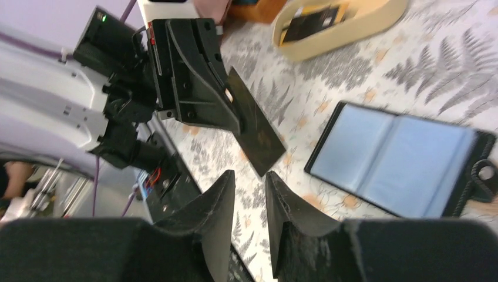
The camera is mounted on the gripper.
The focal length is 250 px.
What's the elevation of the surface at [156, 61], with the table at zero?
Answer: 20.1 centimeters
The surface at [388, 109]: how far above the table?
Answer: 0.0 centimeters
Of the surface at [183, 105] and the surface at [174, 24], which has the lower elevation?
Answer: the surface at [183, 105]
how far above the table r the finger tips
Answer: 17.2 centimeters
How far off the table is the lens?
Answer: 28.0 centimeters
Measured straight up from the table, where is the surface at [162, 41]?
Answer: 20.8 centimeters
